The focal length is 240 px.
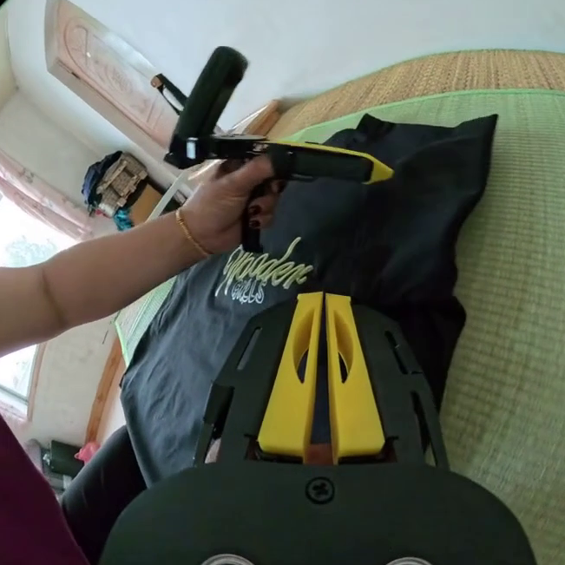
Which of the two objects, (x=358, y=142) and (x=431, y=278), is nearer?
(x=431, y=278)

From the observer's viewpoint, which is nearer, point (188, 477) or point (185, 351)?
point (188, 477)

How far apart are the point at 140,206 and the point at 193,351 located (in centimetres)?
287.0

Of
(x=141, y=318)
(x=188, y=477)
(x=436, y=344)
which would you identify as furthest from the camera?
(x=141, y=318)

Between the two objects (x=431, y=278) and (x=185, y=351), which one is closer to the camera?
(x=431, y=278)

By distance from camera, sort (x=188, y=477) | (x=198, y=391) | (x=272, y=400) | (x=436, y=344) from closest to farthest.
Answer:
(x=188, y=477) → (x=272, y=400) → (x=436, y=344) → (x=198, y=391)

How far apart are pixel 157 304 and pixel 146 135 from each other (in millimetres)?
2256

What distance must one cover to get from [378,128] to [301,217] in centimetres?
21.3

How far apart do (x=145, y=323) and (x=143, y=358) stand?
0.510 ft

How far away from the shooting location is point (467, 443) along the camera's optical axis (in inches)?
4.38

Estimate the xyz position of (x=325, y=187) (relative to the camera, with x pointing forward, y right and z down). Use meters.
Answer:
(0.378, 0.067, -0.154)

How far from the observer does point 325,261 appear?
0.954 feet

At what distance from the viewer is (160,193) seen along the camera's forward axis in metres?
2.828

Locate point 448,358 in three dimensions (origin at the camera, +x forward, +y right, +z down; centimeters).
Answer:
(14.6, 12.1, 5.5)

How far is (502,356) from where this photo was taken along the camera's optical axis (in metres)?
0.123

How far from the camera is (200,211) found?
238mm

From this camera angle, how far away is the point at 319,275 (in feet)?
0.938

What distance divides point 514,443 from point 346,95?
2.821ft

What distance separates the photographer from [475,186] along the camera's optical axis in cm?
19.2

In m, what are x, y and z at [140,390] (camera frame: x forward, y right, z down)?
(0.466, -0.325, 0.229)

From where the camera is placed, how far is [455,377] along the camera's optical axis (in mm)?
142

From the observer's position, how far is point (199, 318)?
441 millimetres

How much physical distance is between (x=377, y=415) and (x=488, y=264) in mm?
186
